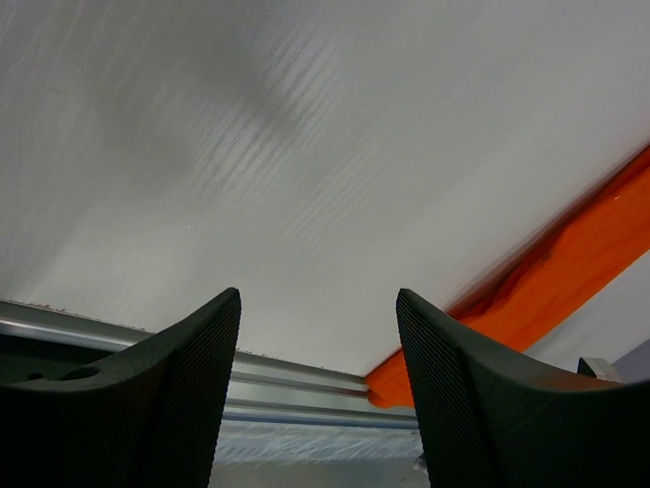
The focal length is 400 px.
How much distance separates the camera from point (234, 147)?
165mm

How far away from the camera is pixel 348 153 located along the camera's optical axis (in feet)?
0.615

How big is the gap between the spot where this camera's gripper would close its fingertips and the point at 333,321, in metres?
0.131

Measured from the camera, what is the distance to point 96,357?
0.688 ft

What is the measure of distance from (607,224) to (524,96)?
0.492 feet

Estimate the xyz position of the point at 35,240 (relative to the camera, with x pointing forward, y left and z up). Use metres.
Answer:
(0.160, 0.118, 0.002)

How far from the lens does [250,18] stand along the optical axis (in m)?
0.137

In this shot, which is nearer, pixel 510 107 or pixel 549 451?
pixel 549 451

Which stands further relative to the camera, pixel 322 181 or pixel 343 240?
pixel 343 240

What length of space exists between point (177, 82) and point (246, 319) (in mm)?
143

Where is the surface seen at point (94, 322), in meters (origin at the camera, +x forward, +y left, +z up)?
(0.200, 0.117, -0.039)

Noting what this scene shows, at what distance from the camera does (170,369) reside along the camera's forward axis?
80 mm

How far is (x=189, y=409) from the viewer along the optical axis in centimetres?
9.2

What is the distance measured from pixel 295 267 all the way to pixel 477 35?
0.144 meters

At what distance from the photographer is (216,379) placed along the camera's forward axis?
114mm

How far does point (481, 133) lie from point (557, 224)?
13.4 cm

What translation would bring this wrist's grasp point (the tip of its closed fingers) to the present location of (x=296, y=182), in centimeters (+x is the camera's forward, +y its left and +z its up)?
(3.8, 1.1, 4.8)

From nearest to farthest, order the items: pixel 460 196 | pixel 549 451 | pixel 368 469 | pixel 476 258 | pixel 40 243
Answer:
pixel 549 451 < pixel 40 243 < pixel 460 196 < pixel 476 258 < pixel 368 469

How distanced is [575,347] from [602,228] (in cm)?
29.1

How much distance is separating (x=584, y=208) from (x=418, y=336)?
0.240 m

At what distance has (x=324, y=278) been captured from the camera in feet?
0.789

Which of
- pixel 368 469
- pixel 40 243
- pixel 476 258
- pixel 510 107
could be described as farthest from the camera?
pixel 368 469

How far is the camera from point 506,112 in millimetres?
206

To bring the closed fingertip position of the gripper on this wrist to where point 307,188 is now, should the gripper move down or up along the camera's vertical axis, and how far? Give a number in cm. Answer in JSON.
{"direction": "up", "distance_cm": 4.6}

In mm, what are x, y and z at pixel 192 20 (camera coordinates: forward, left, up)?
(131, 44, 75)

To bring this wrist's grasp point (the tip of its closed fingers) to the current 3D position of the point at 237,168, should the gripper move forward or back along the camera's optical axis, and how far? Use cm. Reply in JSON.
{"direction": "forward", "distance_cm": 2.3}

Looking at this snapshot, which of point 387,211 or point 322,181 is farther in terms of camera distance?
point 387,211
